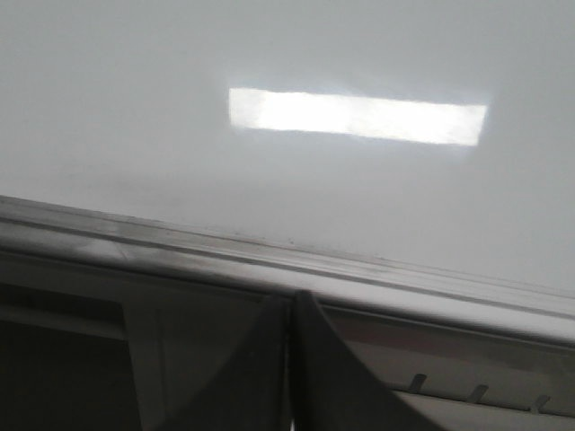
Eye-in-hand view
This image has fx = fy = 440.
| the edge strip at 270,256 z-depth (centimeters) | 18.1 |
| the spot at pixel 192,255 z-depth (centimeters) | 17.7 |
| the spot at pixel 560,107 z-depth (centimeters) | 20.2 |
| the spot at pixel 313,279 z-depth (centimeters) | 17.4 |
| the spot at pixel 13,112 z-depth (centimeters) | 19.3 |
